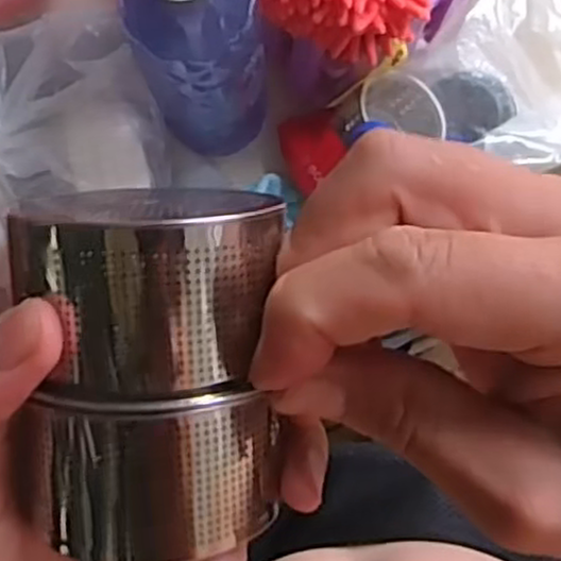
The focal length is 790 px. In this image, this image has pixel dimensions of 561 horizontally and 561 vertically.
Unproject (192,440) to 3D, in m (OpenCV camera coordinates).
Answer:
(-0.021, 0.038, 0.190)

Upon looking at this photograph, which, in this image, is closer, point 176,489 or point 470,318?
point 470,318

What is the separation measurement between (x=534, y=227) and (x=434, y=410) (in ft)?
0.149

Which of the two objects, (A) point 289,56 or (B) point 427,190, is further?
(A) point 289,56

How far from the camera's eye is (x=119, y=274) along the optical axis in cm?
17.9

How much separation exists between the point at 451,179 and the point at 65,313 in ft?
0.286

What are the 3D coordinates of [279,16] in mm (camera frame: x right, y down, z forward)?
(0, -174, 522)

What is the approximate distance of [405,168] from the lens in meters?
0.166

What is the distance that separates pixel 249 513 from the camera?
20.0 centimetres

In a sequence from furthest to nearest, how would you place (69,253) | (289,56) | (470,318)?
(289,56)
(69,253)
(470,318)

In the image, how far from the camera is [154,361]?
181 millimetres

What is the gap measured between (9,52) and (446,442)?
1.650ft

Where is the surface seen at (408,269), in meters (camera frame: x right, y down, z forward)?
(0.025, -0.002, 0.152)

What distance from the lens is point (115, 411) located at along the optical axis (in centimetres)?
18.1

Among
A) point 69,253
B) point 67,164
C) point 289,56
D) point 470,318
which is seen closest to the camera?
point 470,318

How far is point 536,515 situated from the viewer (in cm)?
16.6

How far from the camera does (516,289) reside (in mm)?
151

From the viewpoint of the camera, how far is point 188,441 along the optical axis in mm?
189

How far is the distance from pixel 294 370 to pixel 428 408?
32 mm

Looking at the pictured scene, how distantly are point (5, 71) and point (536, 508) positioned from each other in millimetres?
514

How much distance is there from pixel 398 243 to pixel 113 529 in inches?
3.89

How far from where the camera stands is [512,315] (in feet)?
0.500

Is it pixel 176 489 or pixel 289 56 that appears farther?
pixel 289 56
